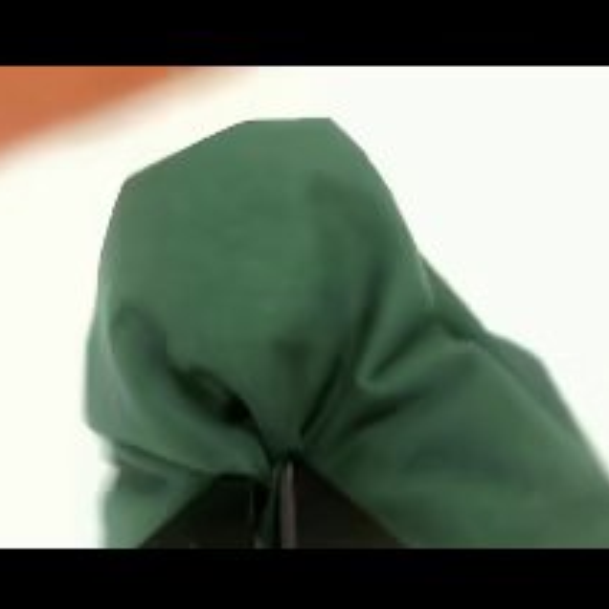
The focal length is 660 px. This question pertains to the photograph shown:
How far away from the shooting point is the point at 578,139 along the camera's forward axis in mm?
398

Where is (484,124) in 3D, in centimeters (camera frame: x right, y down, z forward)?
(10.5, -10.5, 40.2)

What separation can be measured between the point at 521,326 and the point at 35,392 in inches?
12.21

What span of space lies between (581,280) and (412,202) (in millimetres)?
105

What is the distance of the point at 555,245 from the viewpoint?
0.386 meters

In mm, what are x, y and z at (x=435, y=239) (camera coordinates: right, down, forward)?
(77, -38, 401)

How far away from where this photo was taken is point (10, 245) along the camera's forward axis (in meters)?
0.452

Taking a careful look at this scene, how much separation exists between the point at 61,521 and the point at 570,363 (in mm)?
327

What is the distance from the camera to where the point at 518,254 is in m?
0.390

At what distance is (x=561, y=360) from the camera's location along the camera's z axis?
0.374 metres

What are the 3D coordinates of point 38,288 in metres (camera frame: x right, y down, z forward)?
(-0.180, -0.011, 0.438)

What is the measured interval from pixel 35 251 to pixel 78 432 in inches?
5.10

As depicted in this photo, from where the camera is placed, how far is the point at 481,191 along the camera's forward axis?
1.305 feet

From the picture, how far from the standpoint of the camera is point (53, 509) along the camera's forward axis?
0.417m

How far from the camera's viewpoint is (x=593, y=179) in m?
0.389

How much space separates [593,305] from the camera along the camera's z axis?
37.8cm

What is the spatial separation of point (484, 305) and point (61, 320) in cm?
27.0

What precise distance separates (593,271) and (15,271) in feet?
1.195
